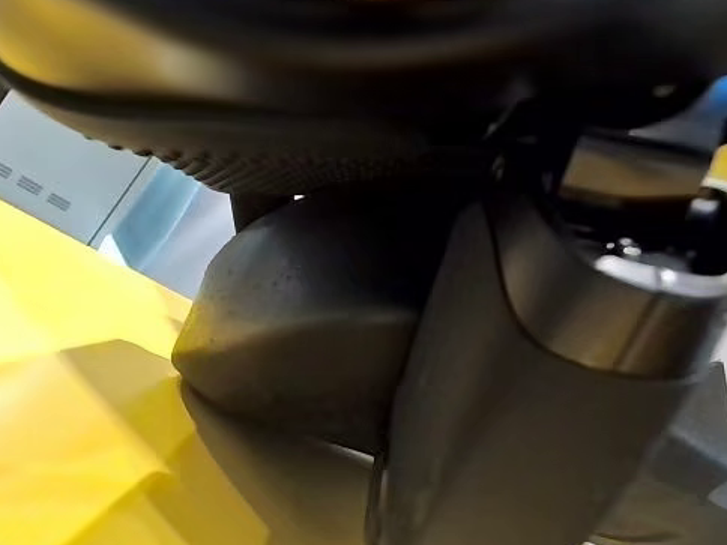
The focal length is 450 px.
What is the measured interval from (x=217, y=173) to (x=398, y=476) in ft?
0.19

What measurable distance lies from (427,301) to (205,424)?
0.191 feet

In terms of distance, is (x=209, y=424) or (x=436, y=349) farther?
(x=209, y=424)

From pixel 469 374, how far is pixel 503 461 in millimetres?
14

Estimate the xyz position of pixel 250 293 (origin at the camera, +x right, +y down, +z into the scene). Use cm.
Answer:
(-2.2, 0.4, 8.9)

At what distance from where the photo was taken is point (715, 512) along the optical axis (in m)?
0.09

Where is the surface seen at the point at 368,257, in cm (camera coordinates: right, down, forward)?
(0.1, -0.2, 7.9)

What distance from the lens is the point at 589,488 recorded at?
63mm

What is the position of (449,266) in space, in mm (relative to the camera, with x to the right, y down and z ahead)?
(12, -1, 63)

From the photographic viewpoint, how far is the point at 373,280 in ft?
0.25

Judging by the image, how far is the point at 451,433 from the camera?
64mm

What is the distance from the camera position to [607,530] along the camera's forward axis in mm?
92

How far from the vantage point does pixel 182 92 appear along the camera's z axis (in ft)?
0.17

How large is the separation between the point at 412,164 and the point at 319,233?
0.03 m

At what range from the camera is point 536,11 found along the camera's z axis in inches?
1.75

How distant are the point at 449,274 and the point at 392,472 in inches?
1.45

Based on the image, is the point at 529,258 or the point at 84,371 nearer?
the point at 529,258

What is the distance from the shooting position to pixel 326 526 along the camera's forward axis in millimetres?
91

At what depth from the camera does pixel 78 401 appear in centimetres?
8.9

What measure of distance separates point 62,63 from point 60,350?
71 millimetres
